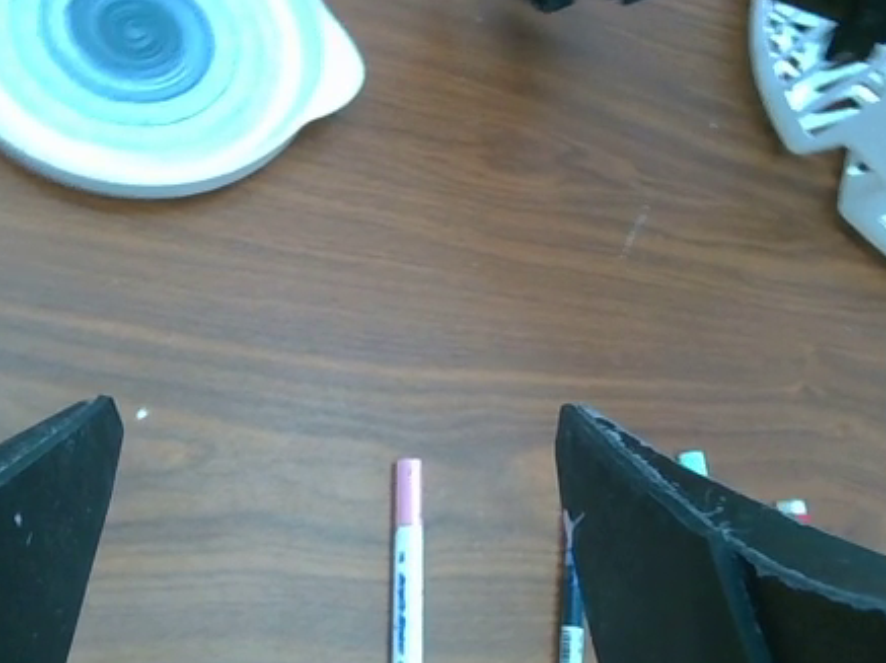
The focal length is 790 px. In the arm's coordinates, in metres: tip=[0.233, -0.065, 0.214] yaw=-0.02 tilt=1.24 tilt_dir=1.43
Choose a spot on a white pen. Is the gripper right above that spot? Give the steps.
White pen: pixel (408, 511)
Where the gripper would land: (185, 527)
Error right in the picture ≈ 0.098 m
Error up in the picture ≈ 0.010 m
Picture right, in the arm's axes = (cos(yaw), sin(yaw)) = (cos(-0.02), sin(-0.02)) = (1.000, -0.020)
Picture up, in the arm's axes = (-sin(yaw), cos(yaw)) = (0.020, 1.000)
Move = error right * picture right + error up * picture up = 0.098 * (1.000, -0.020) + 0.010 * (0.020, 1.000) = (0.098, 0.008) m
Target = tip + move = (0.233, -0.065) + (0.098, 0.008) = (0.331, -0.057) m
Distance to move = sqrt(0.098^2 + 0.008^2) = 0.098 m
Lined up (within 0.02 m)? 0.098 >= 0.02, so no
